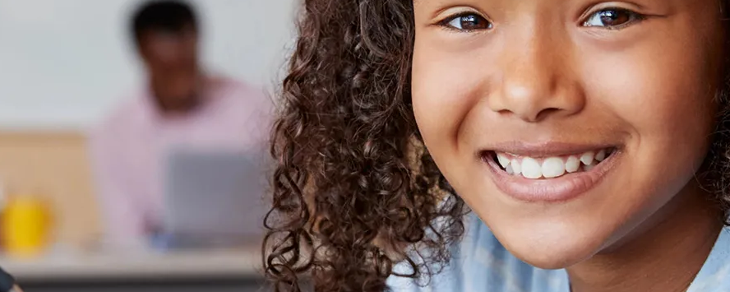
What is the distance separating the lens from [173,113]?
473 centimetres

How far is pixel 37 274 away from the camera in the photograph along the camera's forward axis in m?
3.03

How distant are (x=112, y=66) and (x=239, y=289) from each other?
6.29 ft

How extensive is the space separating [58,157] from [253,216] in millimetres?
1554

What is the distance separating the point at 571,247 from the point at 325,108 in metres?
0.29

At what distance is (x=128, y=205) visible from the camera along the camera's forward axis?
4.64 metres

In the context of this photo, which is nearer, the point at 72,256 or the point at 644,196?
the point at 644,196

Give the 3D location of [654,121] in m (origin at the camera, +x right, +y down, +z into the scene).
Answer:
(0.17, -0.01, 0.83)

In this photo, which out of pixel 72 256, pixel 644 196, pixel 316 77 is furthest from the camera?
pixel 72 256

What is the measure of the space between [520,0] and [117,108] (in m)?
4.02

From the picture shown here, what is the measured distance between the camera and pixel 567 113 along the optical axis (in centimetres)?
84

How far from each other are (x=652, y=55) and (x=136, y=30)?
397 cm

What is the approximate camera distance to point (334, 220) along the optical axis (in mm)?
1103

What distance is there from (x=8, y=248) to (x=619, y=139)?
9.63 ft

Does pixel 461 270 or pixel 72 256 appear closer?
pixel 461 270

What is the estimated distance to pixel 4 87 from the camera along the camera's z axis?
480 cm

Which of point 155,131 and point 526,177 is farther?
point 155,131

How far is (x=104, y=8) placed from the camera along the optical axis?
16.0ft

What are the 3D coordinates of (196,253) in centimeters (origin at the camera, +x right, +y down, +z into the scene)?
(-41, 26, 336)

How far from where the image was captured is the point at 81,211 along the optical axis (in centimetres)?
493

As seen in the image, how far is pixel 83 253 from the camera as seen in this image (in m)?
3.39

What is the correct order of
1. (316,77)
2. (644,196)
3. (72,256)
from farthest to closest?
(72,256)
(316,77)
(644,196)

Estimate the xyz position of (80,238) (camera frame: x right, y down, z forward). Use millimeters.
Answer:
(-1021, 331, 4894)
